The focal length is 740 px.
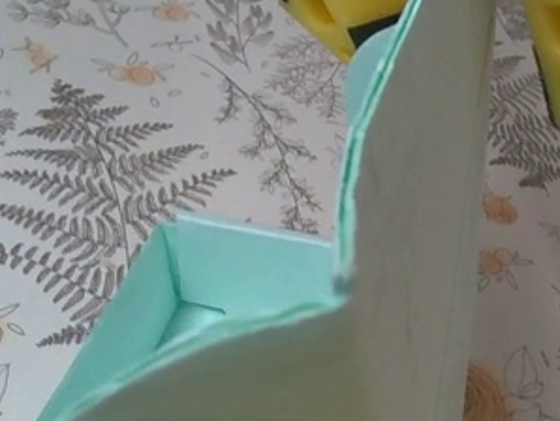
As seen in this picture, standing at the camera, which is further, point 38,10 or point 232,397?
point 38,10

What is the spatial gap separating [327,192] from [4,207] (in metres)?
0.130

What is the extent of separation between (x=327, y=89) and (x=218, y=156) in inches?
3.28

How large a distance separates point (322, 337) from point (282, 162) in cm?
29.6

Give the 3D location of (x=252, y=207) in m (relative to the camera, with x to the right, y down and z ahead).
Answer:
(-0.011, -0.001, 0.320)

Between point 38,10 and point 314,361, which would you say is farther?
point 38,10

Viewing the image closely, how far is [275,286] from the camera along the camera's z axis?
0.824ft

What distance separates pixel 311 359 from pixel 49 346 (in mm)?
223

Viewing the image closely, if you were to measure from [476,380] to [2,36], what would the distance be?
0.263m

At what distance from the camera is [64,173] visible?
1.028ft

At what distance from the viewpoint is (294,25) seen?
1.394ft

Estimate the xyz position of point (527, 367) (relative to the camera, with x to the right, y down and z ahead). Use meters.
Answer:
(0.100, 0.063, 0.283)

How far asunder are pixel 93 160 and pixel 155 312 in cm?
10.1

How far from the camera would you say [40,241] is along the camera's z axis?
0.287 metres

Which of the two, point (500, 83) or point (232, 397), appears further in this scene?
point (500, 83)

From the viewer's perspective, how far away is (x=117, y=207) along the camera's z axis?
1.003 feet

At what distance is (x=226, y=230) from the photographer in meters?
0.241

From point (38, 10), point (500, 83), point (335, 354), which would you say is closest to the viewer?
point (335, 354)

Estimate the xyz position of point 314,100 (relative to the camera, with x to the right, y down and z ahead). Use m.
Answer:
(0.018, -0.055, 0.380)

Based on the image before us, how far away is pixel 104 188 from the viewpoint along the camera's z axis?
0.311m

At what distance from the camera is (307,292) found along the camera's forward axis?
25.1cm

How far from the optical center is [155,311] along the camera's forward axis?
0.799 ft

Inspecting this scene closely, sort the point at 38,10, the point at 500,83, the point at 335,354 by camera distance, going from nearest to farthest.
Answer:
the point at 335,354, the point at 38,10, the point at 500,83
